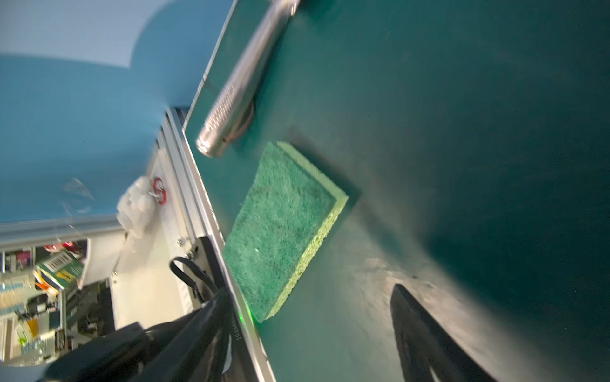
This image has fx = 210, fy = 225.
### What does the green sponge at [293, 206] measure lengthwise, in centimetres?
12.1 centimetres

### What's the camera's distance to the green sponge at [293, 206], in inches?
6.2 inches

